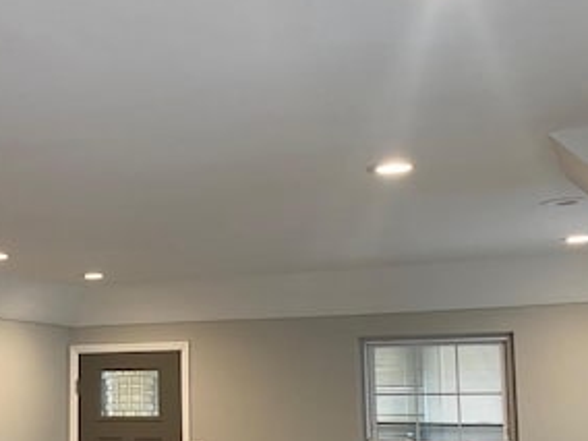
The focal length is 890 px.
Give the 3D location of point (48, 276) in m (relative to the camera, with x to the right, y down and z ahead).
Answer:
(-1.63, 0.37, 5.75)

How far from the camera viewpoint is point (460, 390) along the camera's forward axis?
6008 millimetres

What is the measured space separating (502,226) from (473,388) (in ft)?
5.86

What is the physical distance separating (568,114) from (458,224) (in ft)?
5.74

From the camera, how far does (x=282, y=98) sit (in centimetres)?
243

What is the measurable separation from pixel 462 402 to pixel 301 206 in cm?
269

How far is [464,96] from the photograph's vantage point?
2517 mm

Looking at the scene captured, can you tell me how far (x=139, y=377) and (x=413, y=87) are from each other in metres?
4.64

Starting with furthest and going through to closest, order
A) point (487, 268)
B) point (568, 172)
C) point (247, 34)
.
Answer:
point (487, 268)
point (568, 172)
point (247, 34)

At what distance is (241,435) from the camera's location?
6202 millimetres

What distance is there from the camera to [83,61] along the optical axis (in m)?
2.07

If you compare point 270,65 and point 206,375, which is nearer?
point 270,65

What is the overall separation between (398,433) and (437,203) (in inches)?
101

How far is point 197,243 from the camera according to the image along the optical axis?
4.71 meters

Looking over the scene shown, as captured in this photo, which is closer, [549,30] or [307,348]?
[549,30]

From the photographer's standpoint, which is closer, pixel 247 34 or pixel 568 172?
pixel 247 34

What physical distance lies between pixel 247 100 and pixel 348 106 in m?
0.29

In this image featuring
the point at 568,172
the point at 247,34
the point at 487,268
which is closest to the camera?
the point at 247,34

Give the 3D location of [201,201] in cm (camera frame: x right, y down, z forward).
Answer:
(-38, -8, 368)

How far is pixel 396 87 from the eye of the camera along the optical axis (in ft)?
7.89

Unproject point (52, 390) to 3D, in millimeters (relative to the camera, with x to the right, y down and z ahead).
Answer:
(-1805, 1272, 6406)

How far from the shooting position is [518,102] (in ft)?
8.54

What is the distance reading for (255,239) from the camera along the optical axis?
4.66 metres
